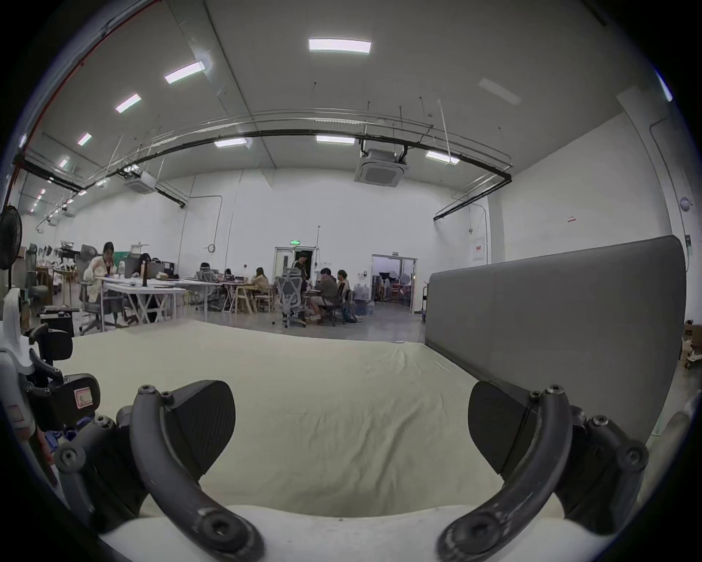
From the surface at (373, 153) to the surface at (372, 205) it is 384 centimetres.
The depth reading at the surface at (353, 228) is 738 centimetres.
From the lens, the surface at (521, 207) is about 530 centimetres away.
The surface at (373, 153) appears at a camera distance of 363 centimetres.
